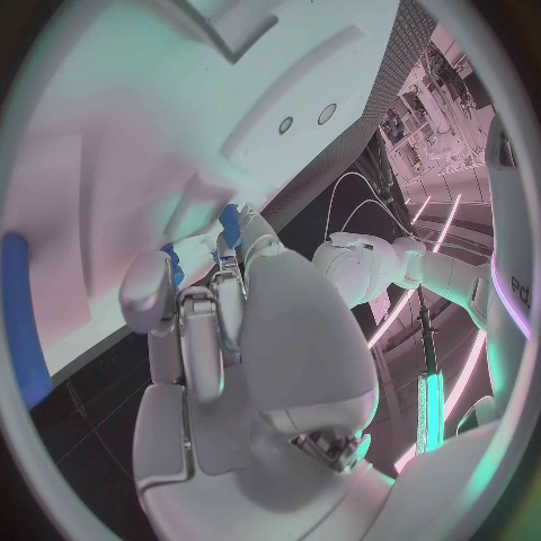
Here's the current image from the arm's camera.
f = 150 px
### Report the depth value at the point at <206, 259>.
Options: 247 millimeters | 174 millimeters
247 millimeters

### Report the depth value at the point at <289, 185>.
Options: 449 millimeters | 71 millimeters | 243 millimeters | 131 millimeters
243 millimeters

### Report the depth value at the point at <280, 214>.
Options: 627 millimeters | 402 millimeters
402 millimeters

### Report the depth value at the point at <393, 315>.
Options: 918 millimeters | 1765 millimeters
1765 millimeters

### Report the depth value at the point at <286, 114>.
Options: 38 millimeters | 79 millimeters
79 millimeters

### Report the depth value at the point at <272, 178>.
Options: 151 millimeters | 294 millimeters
151 millimeters

